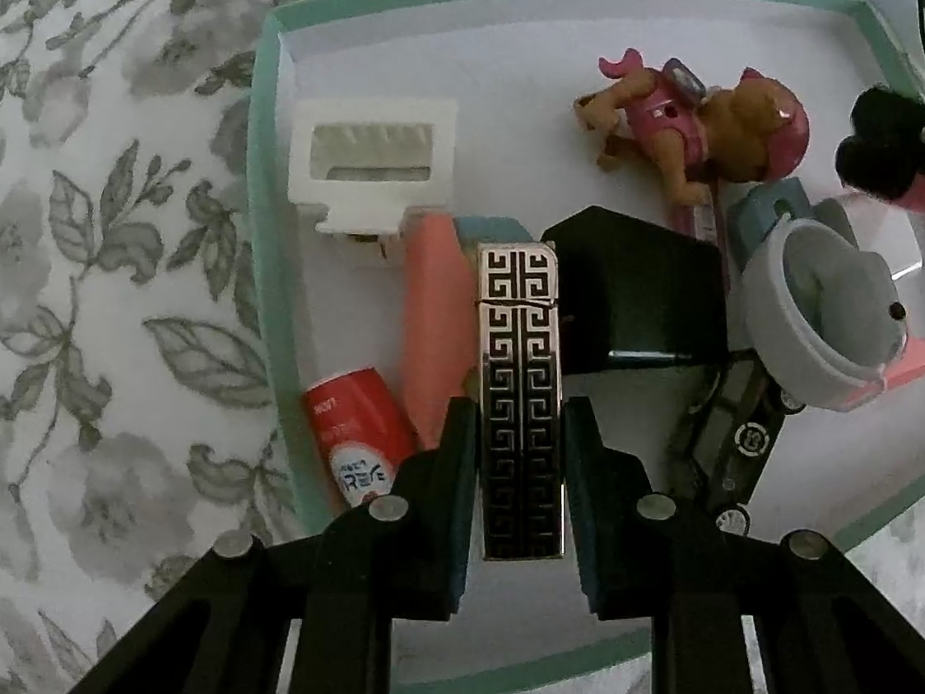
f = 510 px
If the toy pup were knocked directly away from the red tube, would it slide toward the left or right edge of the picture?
right
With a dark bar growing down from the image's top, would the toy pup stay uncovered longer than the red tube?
no
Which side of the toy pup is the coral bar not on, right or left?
right
